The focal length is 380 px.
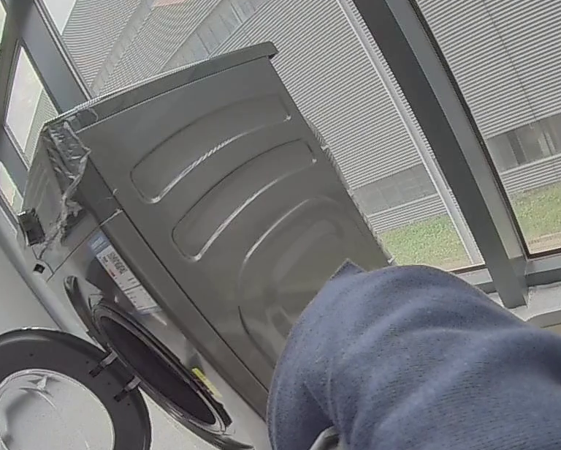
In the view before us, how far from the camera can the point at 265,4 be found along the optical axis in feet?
3.28

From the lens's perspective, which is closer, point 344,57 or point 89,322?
point 89,322

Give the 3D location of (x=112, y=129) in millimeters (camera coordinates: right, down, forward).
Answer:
(-193, -107, 419)

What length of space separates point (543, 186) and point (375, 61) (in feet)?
1.80

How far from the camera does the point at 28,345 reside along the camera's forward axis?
74.4 cm

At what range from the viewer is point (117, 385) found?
30.99 inches

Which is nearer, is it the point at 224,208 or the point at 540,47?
the point at 224,208

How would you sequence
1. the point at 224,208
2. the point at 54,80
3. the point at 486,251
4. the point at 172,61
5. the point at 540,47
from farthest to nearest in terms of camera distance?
the point at 54,80 → the point at 172,61 → the point at 486,251 → the point at 540,47 → the point at 224,208

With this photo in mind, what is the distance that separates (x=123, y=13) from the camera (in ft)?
4.46

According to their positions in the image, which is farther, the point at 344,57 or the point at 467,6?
the point at 344,57

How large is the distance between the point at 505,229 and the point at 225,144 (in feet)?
2.34

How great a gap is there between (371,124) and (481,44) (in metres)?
0.37

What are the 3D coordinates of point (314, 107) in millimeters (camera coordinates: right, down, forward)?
(94, -348, 1101)

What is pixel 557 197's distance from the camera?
0.82m

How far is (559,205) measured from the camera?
2.706 feet

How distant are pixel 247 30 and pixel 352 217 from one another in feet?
2.47

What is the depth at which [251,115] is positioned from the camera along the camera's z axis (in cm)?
56.2

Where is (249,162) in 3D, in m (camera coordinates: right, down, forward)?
(-0.045, -0.089, 0.541)

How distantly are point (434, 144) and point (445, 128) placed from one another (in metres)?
0.05

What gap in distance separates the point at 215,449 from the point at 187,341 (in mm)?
523

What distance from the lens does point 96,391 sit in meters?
0.78

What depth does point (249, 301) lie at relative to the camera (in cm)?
48.4

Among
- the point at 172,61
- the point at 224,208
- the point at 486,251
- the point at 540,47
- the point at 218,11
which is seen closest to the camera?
the point at 224,208
